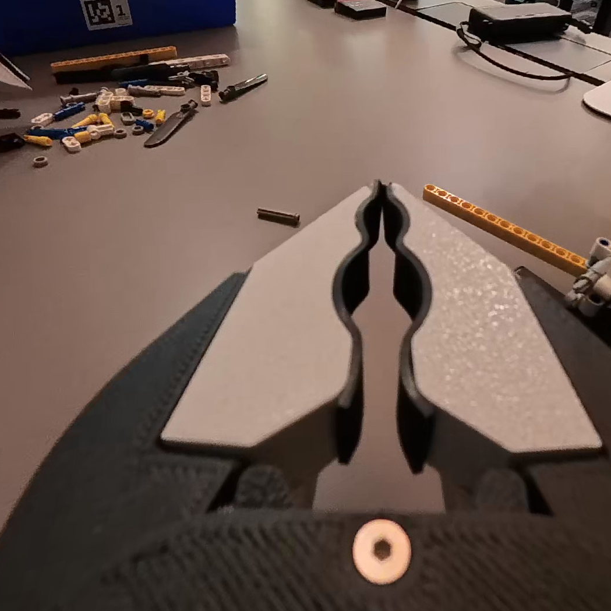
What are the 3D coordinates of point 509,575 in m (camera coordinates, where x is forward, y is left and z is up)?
(0.051, -0.022, -0.027)

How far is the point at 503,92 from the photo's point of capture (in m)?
0.400

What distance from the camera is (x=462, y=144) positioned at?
33.7 centimetres

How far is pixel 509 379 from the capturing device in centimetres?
7.2

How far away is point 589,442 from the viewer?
63 mm

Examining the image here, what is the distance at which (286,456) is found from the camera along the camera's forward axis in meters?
0.072

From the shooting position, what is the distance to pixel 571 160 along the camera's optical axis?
321 millimetres

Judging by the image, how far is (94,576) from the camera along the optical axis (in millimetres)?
58

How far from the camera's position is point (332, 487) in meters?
0.183

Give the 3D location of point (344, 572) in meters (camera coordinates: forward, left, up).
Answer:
(0.054, -0.005, -0.027)

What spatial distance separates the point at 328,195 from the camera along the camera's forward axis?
296 mm

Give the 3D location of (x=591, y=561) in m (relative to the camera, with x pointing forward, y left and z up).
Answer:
(0.050, -0.031, -0.026)
